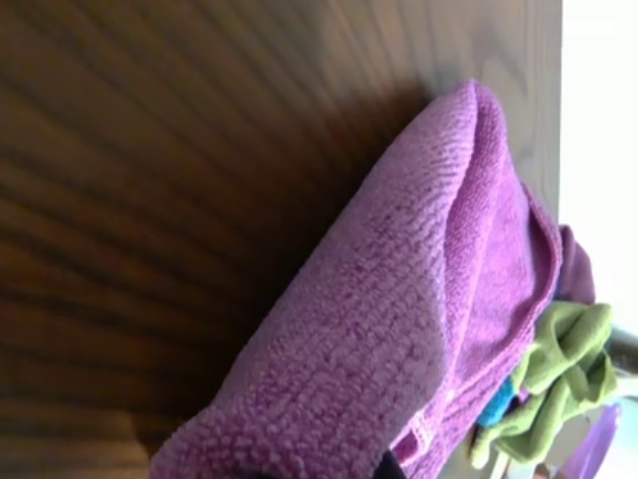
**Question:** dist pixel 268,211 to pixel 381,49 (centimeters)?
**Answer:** Looks like 5.7 centimeters.

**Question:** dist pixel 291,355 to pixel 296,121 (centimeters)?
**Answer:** Looks like 5.3 centimeters.

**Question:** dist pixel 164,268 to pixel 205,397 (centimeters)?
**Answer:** Looks like 3.8 centimeters.

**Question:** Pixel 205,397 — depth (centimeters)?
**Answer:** Maybe 11.4 centimeters.

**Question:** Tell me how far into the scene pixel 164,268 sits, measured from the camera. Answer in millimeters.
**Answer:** Approximately 92 millimeters.

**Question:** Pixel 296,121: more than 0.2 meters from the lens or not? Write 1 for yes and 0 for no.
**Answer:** 0

